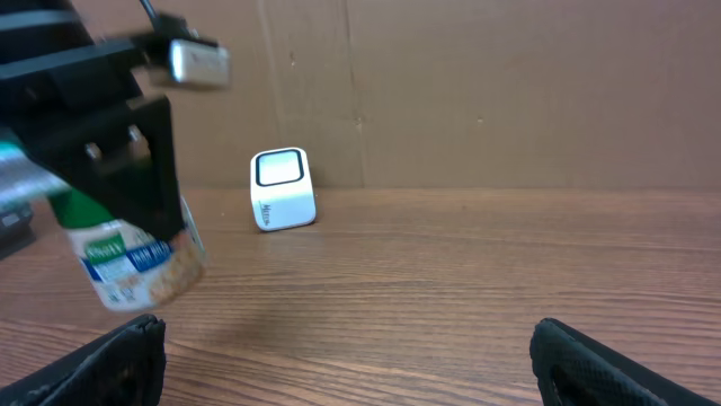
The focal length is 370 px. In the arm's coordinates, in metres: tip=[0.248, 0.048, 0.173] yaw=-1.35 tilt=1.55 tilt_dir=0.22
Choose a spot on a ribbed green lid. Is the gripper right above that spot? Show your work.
Ribbed green lid: at (81, 213)
Going straight down, the gripper lands: below the picture
Offset right in the picture: about -0.150 m
Offset up in the picture: about 0.102 m
Picture right, in the arm's axes = (cos(yaw), sin(yaw)) = (cos(-1.35), sin(-1.35)) = (0.219, -0.976)
Picture up, in the arm's axes = (-sin(yaw), cos(yaw)) = (0.976, 0.219)
Move = offset right * picture right + offset up * picture up = -0.150 * (0.219, -0.976) + 0.102 * (0.976, 0.219) = (0.067, 0.169) m
Target = tip + move = (0.248, 0.048) + (0.067, 0.169) = (0.315, 0.217) m
Distance to move = sqrt(0.067^2 + 0.169^2) = 0.182 m
Lined up (within 0.02 m)? 0.182 >= 0.02, so no
